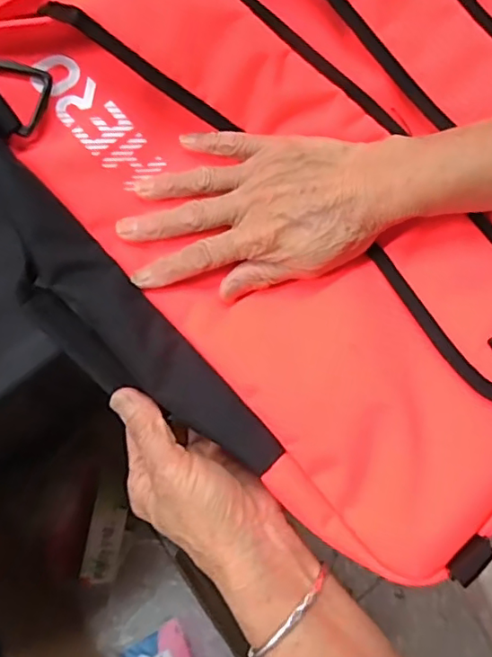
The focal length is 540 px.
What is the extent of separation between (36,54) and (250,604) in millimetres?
345

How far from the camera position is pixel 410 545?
1.035ft

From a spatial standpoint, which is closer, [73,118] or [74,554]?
[73,118]

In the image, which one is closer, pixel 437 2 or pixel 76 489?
pixel 437 2

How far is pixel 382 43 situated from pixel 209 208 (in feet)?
0.519

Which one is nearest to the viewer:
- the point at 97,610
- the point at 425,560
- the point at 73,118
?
the point at 425,560

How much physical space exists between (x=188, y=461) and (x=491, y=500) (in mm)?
174

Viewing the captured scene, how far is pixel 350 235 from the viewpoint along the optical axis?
0.325 metres

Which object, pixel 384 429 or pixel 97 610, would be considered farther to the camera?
pixel 97 610

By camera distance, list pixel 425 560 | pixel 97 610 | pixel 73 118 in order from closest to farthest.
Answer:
pixel 425 560 < pixel 73 118 < pixel 97 610

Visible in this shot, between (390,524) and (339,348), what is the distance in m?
0.103

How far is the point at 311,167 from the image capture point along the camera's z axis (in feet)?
1.077

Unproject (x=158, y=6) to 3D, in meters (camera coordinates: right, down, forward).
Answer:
(-0.050, -0.185, 0.296)

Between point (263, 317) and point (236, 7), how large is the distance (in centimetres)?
19.1

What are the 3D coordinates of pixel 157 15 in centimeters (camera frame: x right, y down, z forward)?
(-5.0, -18.0, 29.8)

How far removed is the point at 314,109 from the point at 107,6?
0.446 ft

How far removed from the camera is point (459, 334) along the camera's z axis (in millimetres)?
325

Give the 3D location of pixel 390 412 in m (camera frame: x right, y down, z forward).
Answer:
(0.089, 0.048, 0.326)

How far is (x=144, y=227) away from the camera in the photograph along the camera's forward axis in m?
0.352

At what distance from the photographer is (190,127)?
0.350 metres

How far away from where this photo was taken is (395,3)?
31.4 centimetres

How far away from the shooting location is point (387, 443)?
326 millimetres

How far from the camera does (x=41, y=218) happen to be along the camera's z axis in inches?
13.55
